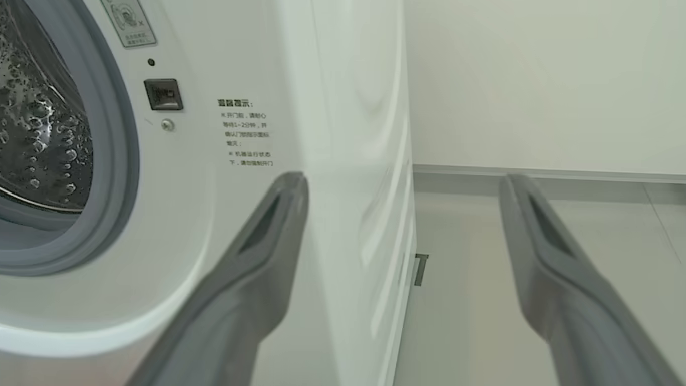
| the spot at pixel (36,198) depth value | 51.0 centimeters |
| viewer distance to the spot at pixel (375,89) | 47.4 centimeters |
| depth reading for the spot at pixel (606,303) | 7.2 centimeters |
